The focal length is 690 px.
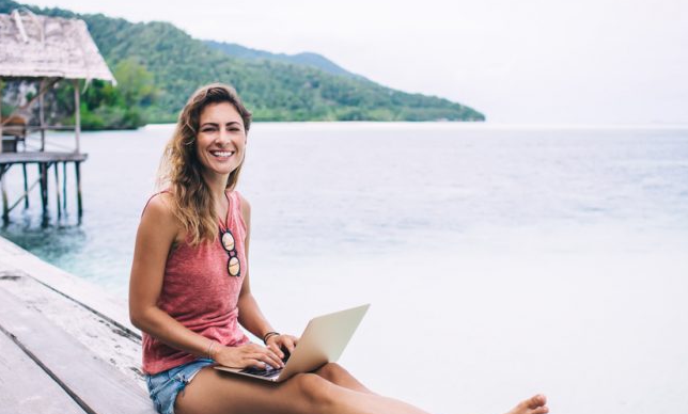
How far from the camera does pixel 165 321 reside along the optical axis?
216cm

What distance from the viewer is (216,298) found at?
7.62ft

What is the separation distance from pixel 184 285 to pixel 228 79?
229 feet

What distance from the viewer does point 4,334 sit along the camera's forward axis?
296 cm

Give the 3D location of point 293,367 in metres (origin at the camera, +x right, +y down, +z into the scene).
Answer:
(-0.15, 0.49, 2.09)

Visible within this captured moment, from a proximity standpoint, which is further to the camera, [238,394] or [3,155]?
[3,155]

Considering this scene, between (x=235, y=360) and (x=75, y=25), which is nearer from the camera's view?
(x=235, y=360)

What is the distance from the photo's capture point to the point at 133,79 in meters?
64.5

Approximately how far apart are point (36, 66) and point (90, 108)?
182ft

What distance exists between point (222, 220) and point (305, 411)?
72 centimetres

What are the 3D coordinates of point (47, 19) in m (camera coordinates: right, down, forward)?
(-6.43, -4.06, 14.71)

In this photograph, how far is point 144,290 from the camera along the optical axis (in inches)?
85.0

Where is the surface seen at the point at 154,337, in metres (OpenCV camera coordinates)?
(-0.62, 0.43, 2.25)

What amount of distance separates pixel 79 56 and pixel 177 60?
6183cm

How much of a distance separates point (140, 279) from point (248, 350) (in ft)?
1.34

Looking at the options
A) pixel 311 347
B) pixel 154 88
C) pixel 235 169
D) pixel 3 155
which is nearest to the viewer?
pixel 311 347

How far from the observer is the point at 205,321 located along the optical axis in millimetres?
2320

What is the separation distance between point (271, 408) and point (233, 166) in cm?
80

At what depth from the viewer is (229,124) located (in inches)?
91.8

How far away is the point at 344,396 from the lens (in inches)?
80.3

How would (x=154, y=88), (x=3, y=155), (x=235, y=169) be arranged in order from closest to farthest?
1. (x=235, y=169)
2. (x=3, y=155)
3. (x=154, y=88)

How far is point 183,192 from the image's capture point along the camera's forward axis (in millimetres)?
2234

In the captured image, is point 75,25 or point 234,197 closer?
point 234,197
